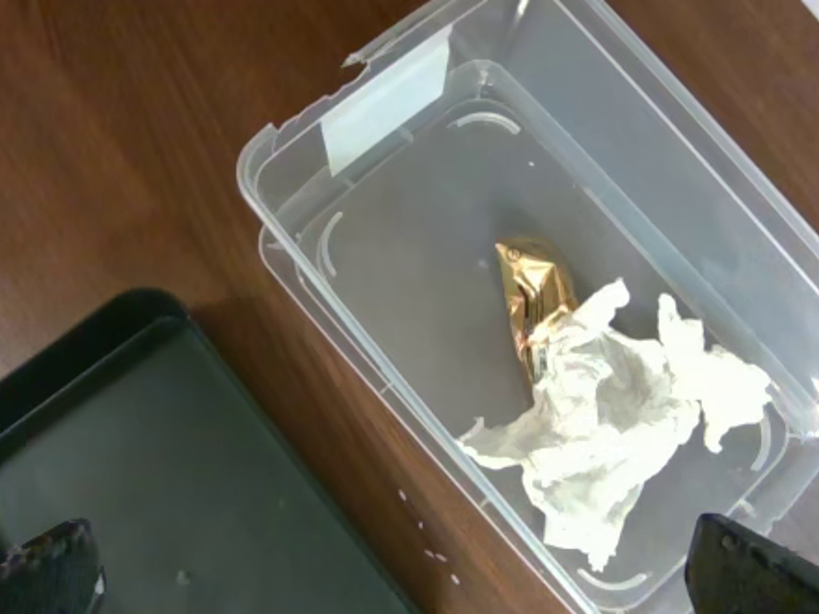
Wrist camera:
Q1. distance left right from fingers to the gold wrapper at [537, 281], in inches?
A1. 3.0 inches to the right

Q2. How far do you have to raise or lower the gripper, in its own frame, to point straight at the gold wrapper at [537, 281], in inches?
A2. 1.8 inches down

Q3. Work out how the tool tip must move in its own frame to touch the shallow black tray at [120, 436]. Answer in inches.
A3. 6.1 inches to the left, then 5.0 inches down, then 8.1 inches forward

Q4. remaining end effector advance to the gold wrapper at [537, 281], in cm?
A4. Around 24.0 centimeters

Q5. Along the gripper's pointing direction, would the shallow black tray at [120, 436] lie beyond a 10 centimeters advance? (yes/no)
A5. Yes

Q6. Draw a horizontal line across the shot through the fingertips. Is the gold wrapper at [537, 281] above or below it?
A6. Above

